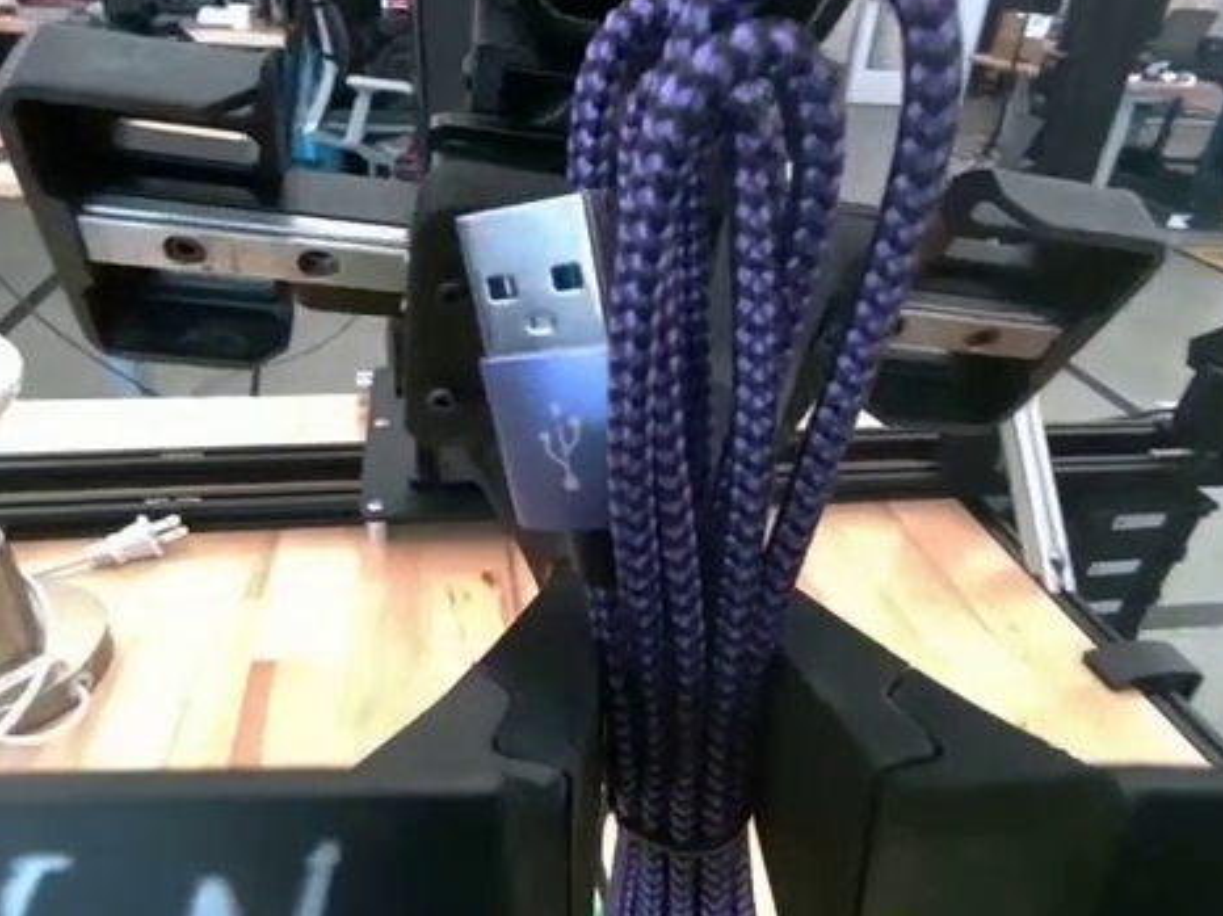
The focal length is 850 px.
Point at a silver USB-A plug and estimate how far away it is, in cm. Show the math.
Position in the image: (536, 255)
Edge pixels: (525, 203), (581, 529)
Size in pixels = sqrt((581 - 525)^2 + (529 - 203)^2) = 331 px
Real size: about 3.3 cm
Distance from the camera = focal length * real size / size in pixels = 850 * 3.3 / 331 = 8.5 cm
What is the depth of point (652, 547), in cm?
8.0
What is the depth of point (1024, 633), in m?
0.514
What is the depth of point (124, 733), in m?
0.392
